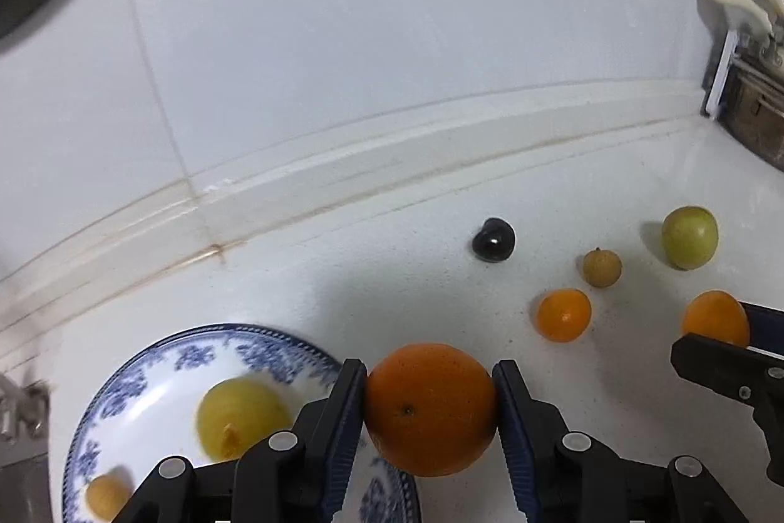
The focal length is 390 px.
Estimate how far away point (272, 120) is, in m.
0.244
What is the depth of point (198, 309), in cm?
23.4
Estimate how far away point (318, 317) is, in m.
0.232
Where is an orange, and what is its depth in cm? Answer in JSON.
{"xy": [428, 399], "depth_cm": 9.8}
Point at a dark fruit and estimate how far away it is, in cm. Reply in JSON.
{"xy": [494, 243], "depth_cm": 24.6}
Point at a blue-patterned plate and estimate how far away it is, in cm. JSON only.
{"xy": [139, 421], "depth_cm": 16.8}
